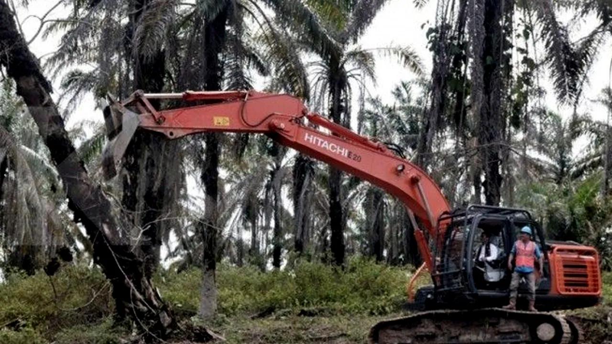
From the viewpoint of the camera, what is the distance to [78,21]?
49.9 ft

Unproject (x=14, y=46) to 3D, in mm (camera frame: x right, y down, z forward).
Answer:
(-4375, -1891, 14680)

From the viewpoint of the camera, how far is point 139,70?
21.9 m

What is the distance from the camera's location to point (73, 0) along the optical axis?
19844mm

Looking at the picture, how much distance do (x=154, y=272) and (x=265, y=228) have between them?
79.6ft

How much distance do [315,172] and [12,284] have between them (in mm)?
16033

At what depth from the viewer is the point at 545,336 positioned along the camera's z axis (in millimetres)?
13336

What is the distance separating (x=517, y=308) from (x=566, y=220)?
23.3 m

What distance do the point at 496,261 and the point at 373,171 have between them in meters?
2.54

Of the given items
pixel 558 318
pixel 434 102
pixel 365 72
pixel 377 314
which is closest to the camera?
pixel 558 318

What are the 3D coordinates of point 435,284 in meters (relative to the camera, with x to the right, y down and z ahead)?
(1.89, 1.64, 14.24)

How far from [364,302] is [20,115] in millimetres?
14785

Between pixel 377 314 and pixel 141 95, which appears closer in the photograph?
pixel 141 95

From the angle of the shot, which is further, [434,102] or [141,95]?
[434,102]

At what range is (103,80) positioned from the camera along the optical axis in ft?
69.3

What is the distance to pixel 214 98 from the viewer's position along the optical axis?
1456 cm

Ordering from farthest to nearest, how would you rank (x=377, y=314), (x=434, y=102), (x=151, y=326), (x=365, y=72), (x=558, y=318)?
1. (x=365, y=72)
2. (x=377, y=314)
3. (x=434, y=102)
4. (x=151, y=326)
5. (x=558, y=318)

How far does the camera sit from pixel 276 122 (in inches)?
586

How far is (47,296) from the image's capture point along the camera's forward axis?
2186 centimetres

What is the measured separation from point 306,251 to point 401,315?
1979 centimetres

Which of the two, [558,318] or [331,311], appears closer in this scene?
[558,318]

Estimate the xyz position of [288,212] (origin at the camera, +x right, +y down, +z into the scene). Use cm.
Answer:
(-97, 226, 5416)

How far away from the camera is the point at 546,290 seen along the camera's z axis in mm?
14023
